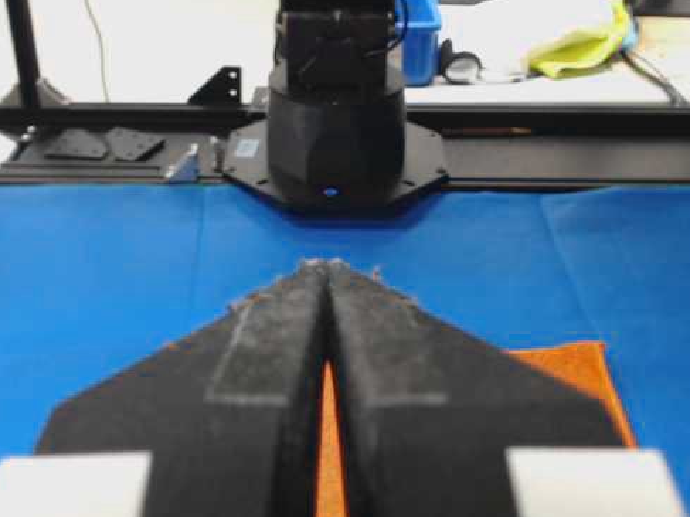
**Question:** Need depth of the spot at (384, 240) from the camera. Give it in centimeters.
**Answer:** 71.3 centimeters.

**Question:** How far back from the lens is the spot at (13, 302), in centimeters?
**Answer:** 64.5 centimeters.

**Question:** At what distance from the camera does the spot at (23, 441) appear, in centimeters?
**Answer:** 53.1 centimeters.

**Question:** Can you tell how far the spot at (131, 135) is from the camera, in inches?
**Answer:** 33.4 inches.

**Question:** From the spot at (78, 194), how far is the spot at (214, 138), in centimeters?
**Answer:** 13.3 centimeters.

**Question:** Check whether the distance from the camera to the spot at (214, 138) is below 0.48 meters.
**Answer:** No.

